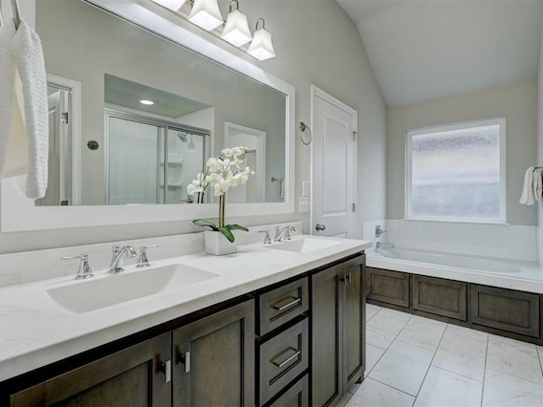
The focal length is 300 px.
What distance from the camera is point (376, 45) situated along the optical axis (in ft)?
10.9

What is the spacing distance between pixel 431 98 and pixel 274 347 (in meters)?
3.68

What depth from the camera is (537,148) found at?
2.96 metres

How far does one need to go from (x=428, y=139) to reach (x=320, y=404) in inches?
135

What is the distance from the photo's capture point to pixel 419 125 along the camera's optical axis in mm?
3774

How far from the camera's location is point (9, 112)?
0.51m

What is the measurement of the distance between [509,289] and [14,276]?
309 centimetres

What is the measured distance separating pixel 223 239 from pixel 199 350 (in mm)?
617

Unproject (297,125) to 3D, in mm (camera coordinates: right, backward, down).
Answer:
(203, -2283, -594)

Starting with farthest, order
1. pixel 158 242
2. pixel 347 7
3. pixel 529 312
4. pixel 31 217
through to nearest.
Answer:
pixel 347 7
pixel 529 312
pixel 158 242
pixel 31 217

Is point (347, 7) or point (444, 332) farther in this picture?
point (347, 7)

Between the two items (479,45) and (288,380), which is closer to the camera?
(288,380)

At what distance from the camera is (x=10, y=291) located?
3.01 feet

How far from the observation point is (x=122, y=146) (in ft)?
4.34

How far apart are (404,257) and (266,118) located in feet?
8.77

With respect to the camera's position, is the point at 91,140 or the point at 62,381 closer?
the point at 62,381

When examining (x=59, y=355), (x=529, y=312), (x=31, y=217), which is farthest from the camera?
(x=529, y=312)

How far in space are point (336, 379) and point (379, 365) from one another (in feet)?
2.10

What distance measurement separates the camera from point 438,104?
3.64 m

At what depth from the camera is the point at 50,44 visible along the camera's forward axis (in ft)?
3.68

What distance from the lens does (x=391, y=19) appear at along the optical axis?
3024 mm

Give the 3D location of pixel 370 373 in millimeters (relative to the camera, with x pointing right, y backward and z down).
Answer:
(645, -1929, 1102)

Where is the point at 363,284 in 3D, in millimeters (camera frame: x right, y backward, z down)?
(558, -1792, 487)
